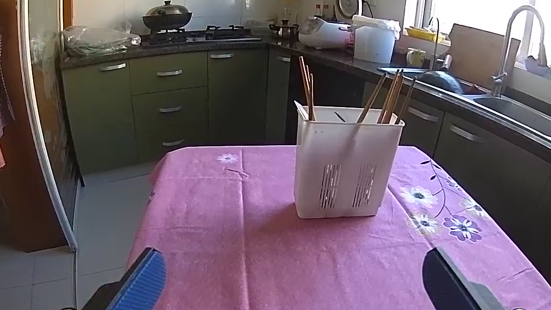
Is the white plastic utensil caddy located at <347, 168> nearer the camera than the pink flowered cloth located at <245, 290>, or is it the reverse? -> pink flowered cloth
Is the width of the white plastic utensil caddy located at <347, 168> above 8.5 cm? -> yes
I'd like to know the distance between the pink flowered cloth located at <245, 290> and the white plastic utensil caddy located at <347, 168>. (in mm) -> 212
